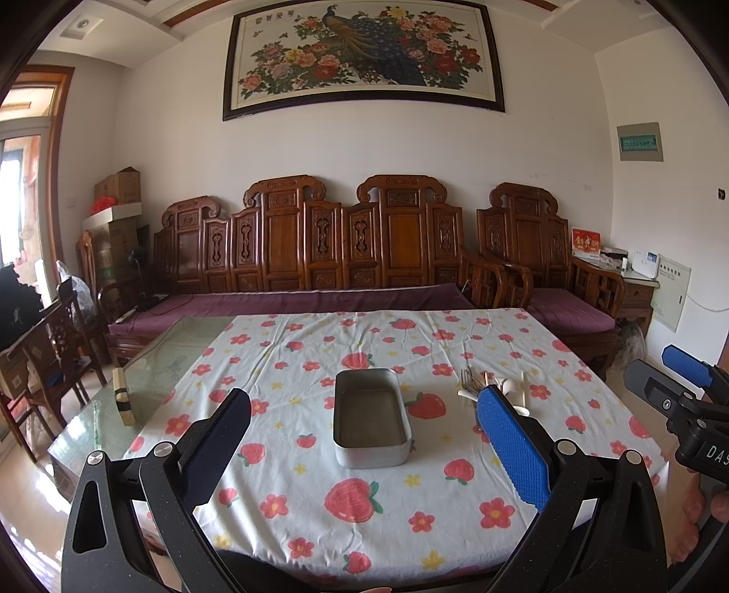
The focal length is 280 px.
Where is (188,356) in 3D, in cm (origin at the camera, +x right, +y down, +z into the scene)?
(-52.4, 13.6, 71.4)

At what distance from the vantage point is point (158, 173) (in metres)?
1.48

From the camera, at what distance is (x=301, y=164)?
1499 mm

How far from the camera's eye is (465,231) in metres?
1.59

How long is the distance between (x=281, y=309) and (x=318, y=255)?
1.417 feet

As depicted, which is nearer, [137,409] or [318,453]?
[318,453]

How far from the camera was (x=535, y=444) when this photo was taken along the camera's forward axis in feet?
0.23

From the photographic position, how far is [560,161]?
1374mm

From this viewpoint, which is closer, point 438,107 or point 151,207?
point 438,107

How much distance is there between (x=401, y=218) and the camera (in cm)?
153.4

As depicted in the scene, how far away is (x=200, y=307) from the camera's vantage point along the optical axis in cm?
139.0

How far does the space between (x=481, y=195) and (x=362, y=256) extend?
2.734 feet

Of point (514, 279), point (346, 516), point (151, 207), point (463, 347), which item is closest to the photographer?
point (346, 516)

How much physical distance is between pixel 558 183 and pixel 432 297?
1264 millimetres

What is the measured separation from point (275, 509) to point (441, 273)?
1.47 metres

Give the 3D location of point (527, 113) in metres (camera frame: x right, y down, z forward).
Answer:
(1.083, -1.305, 1.279)

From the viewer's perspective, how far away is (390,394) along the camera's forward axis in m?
0.57
